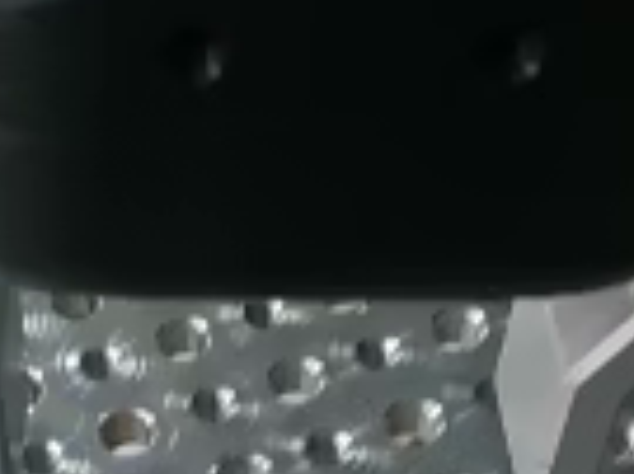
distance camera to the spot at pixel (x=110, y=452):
8.5 in.
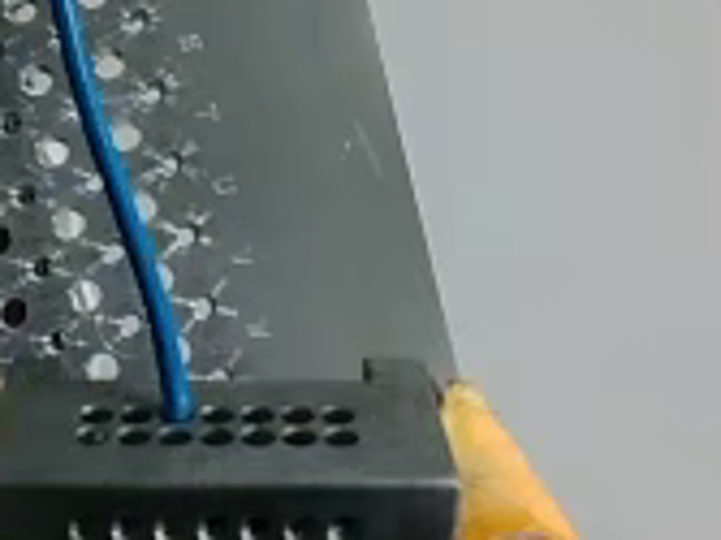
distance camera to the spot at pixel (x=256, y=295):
13.6 in.
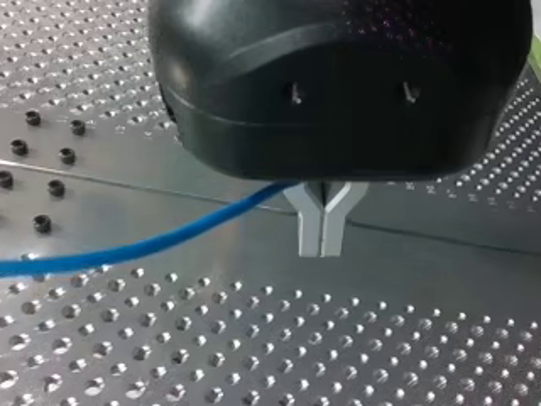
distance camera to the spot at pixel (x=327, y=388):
11.3 in.
